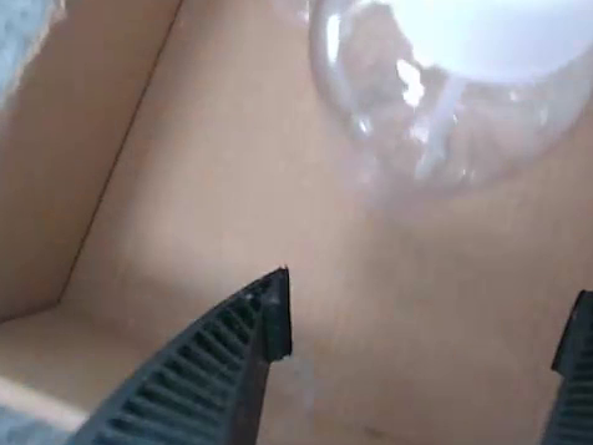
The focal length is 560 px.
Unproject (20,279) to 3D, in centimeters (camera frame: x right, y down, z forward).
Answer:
(-7.4, 1.5, 15.9)

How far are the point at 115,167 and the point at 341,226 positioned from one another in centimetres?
7.5

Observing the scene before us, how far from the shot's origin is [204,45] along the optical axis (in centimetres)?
18.5

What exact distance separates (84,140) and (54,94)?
0.023m

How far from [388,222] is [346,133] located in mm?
31

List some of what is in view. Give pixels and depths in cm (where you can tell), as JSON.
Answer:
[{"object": "box floor", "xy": [221, 200], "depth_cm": 18.0}, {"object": "capped bottle", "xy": [432, 112]}]

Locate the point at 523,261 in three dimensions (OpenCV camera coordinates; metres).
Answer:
(0.069, 0.012, 0.166)

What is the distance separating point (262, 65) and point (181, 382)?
0.115 m

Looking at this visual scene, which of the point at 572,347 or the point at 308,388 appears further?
the point at 308,388

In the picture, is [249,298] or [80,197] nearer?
[249,298]

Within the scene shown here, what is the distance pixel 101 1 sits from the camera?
145 millimetres

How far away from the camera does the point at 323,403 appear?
171mm

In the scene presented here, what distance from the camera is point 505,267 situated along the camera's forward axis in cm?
16.7

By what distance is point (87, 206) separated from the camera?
0.587 ft

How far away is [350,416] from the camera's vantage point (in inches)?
6.69

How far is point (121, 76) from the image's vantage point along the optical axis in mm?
168

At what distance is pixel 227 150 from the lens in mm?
181
